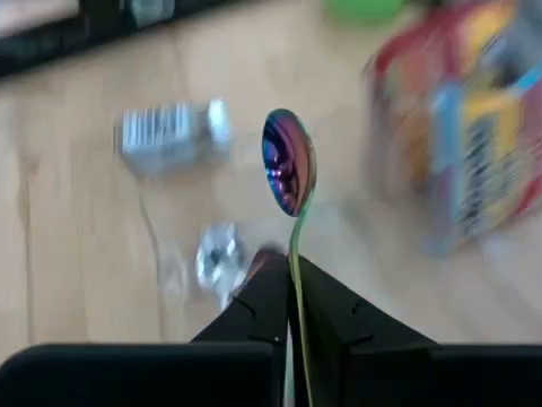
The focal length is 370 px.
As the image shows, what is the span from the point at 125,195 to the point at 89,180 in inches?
1.89

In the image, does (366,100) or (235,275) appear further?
(366,100)

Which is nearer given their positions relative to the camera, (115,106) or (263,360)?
(263,360)

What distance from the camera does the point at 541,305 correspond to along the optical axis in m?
0.286

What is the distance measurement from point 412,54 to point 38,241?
0.364 m

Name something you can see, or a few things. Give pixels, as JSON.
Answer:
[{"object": "iridescent bowl", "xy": [288, 162]}]

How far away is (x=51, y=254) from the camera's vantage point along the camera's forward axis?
0.333 m

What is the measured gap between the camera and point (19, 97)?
1.436 feet

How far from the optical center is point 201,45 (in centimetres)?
45.4

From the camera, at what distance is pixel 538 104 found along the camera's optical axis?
234mm

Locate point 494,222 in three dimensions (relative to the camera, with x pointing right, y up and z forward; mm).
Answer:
(158, -13, 266)

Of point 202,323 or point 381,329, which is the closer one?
point 381,329

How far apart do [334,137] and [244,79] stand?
131 millimetres

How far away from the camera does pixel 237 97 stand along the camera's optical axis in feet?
1.343

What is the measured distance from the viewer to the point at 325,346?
68 millimetres

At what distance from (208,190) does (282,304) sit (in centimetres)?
29.2

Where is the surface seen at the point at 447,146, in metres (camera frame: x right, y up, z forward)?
(0.114, 0.037, 0.243)

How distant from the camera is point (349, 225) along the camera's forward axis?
327mm
